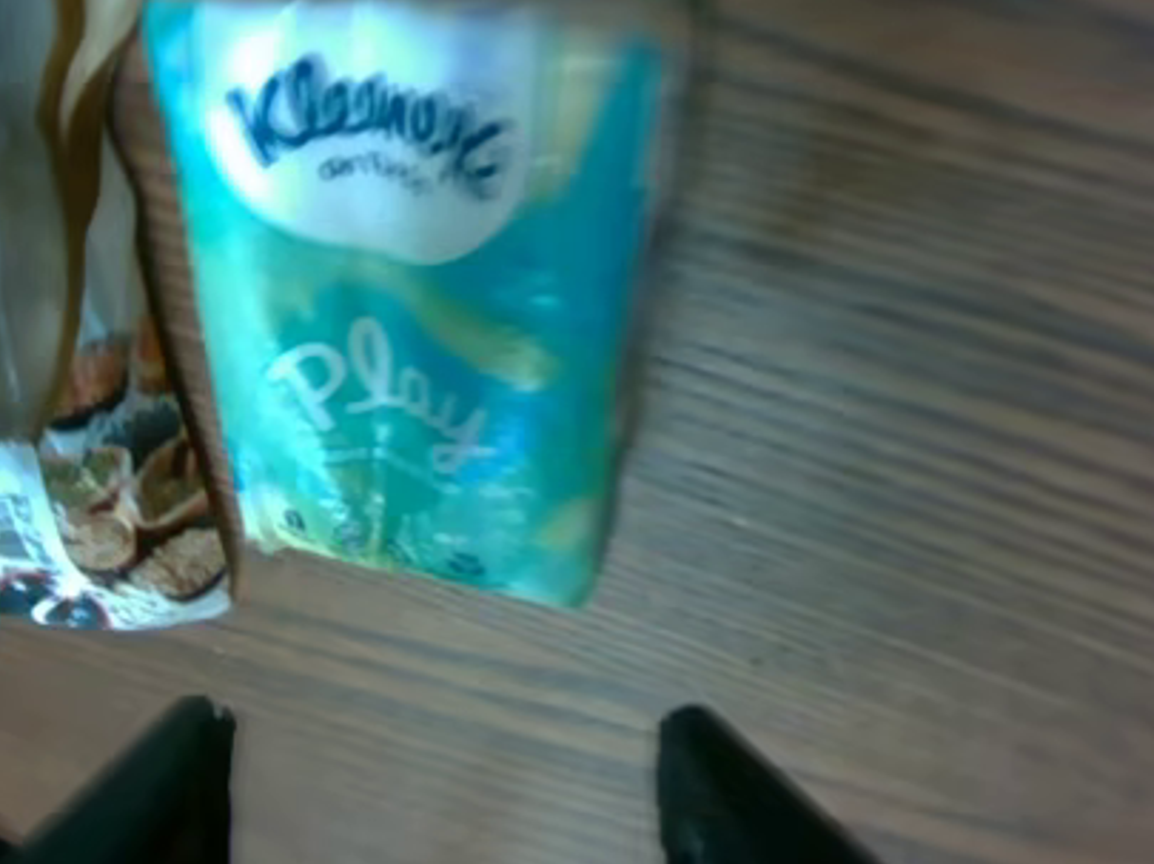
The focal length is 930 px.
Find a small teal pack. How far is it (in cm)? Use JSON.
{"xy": [417, 89], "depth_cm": 8.6}
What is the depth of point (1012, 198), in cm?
9.9
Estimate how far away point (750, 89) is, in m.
0.101
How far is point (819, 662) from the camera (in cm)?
14.9
